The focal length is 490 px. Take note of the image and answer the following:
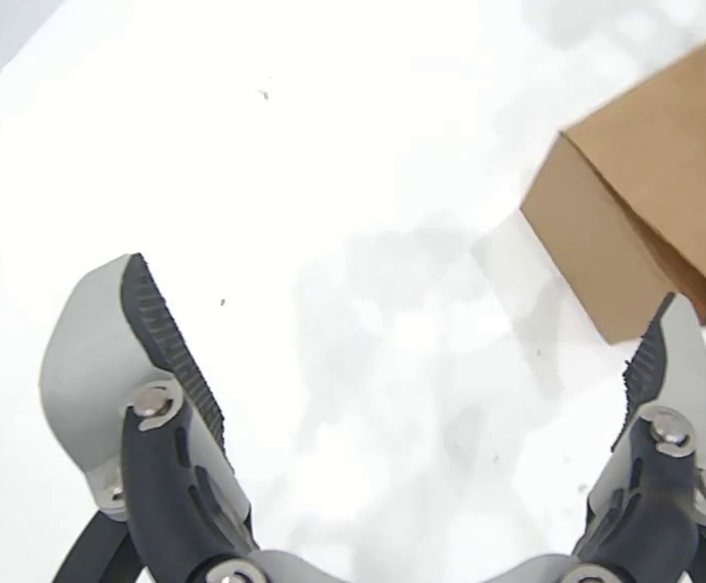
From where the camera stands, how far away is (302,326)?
0.237m

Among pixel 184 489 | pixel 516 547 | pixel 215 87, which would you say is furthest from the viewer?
pixel 215 87

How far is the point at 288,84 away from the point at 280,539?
223 millimetres

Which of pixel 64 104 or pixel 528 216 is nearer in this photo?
pixel 528 216

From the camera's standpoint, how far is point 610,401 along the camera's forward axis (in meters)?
0.213

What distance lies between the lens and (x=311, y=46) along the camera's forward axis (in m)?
0.260

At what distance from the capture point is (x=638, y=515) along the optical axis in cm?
6.7

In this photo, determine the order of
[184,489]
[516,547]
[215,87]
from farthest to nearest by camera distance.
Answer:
1. [215,87]
2. [516,547]
3. [184,489]

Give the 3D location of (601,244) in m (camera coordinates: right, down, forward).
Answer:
(0.092, -0.017, 0.170)

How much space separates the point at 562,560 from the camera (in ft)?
0.201

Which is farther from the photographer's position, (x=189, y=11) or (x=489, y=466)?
(x=189, y=11)

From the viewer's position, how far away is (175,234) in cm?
25.3

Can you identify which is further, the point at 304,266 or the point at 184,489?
the point at 304,266

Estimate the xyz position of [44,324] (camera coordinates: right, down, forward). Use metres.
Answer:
(-0.152, 0.016, 0.254)

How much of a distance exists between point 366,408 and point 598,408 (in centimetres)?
10.7

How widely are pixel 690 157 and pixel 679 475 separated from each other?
0.115 meters

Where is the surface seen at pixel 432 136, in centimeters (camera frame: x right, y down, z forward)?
(4.0, -7.9, 24.3)

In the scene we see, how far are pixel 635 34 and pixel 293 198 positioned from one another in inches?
7.87

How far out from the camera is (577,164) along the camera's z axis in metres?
0.158

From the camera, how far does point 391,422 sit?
0.225 m

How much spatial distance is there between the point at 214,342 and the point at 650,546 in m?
0.208

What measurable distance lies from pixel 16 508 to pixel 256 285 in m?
0.152

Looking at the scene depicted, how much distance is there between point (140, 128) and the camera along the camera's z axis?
0.266 metres
